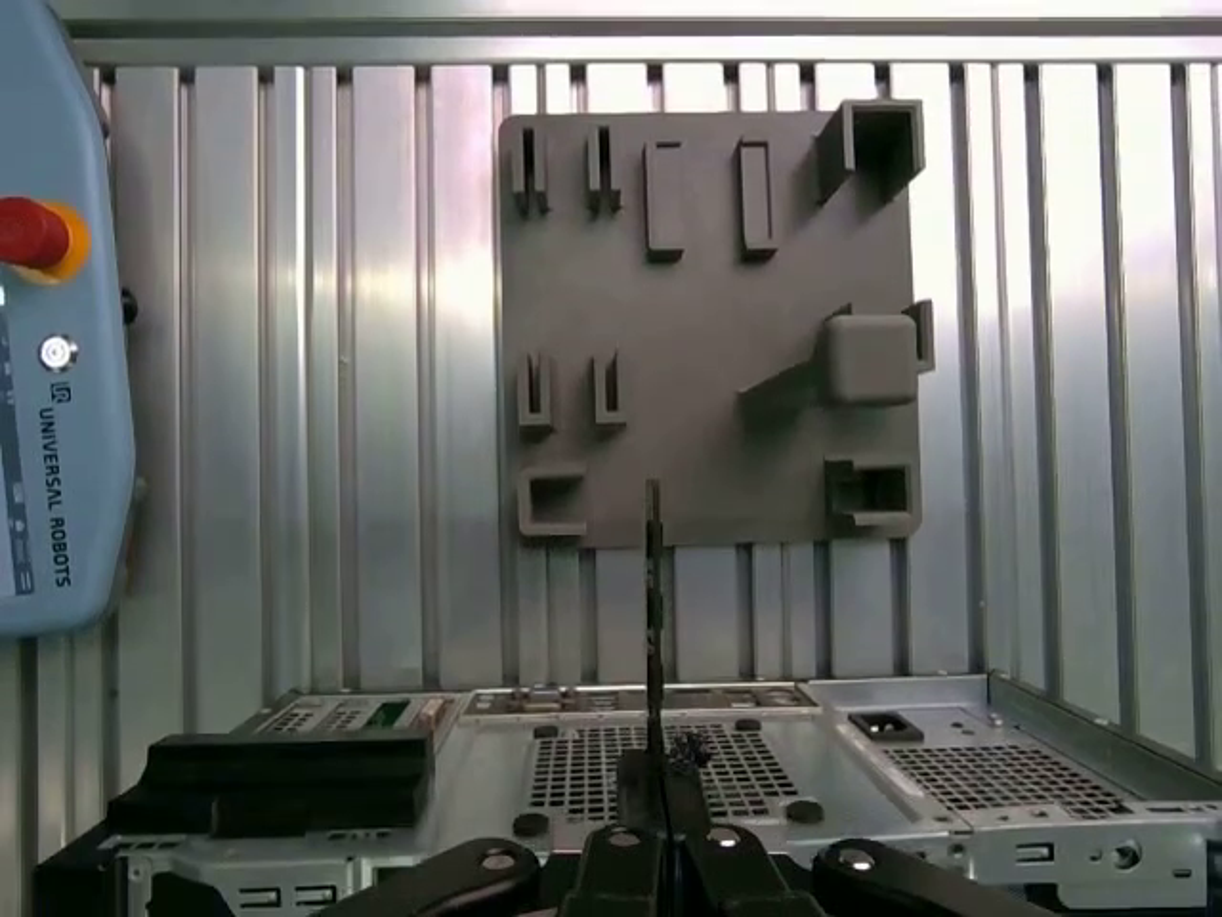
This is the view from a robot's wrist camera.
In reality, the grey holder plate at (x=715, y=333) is twenty centimetres wide.
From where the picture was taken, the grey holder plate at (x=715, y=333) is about thirty-eight centimetres away.
